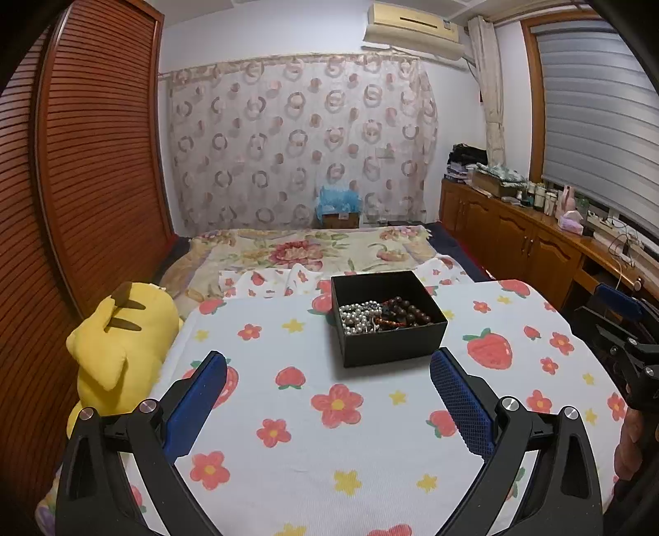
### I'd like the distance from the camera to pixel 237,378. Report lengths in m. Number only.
0.284

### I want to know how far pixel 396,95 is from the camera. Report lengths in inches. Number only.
65.0

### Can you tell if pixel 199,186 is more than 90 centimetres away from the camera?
yes

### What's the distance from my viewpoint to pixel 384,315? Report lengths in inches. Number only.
14.5

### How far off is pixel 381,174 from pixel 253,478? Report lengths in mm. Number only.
2198

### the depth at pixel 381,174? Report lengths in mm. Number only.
2012

